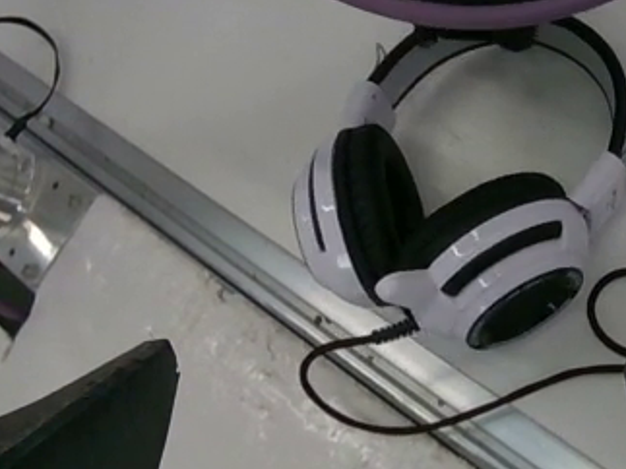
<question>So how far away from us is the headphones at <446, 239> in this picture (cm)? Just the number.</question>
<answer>34.9</answer>
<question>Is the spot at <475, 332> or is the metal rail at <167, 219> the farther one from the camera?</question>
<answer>metal rail at <167, 219></answer>
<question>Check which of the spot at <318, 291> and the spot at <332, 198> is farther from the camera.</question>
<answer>spot at <318, 291></answer>
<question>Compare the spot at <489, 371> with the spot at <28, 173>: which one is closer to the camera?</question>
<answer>spot at <489, 371></answer>
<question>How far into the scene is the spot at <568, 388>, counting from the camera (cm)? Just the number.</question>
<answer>39.0</answer>
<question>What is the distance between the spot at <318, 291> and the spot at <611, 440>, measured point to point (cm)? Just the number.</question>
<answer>19.4</answer>
